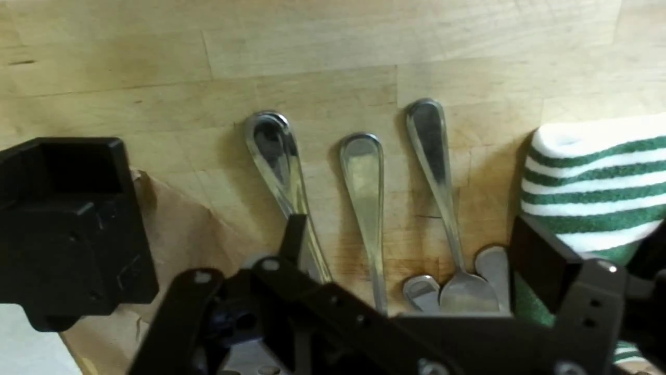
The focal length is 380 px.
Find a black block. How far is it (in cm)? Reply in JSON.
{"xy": [78, 224], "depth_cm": 16.9}
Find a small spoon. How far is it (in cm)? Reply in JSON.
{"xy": [437, 151], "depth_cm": 20.3}
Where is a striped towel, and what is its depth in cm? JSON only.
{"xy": [598, 188], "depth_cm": 19.4}
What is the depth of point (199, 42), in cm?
18.0
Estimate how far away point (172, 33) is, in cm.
17.8
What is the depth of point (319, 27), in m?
0.18
